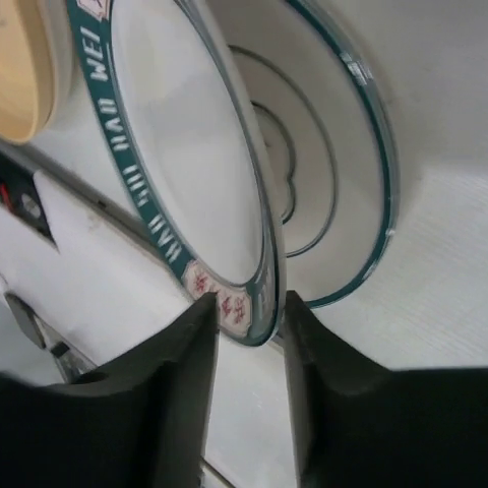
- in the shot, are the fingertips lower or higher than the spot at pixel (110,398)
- Higher
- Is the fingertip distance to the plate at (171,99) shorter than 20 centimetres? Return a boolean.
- True
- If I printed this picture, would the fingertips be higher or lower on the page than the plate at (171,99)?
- Lower
